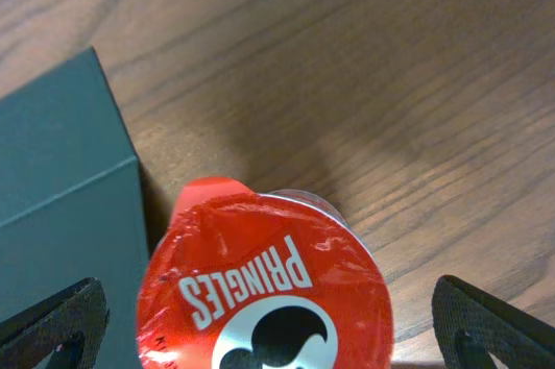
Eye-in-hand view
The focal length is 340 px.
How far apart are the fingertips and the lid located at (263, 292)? Estimated at 0.4cm.
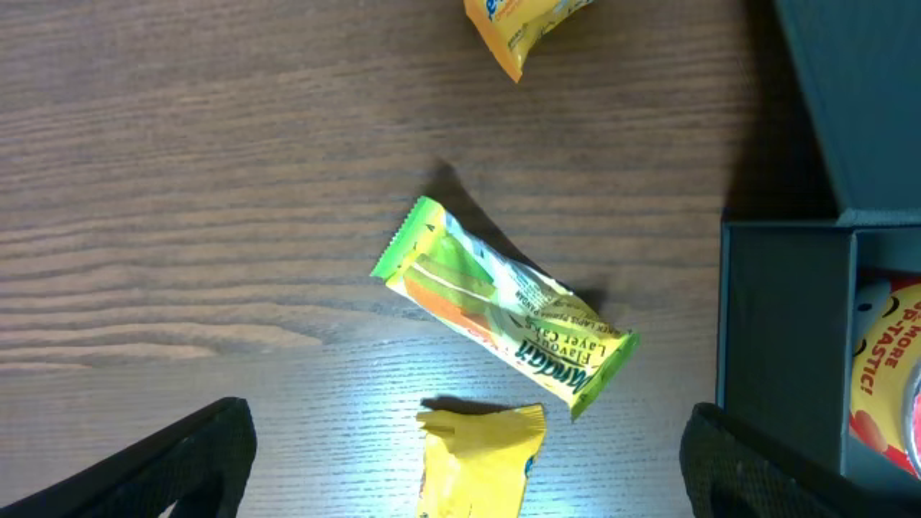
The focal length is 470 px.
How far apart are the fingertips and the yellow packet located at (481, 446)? Estimated at 14.0cm.
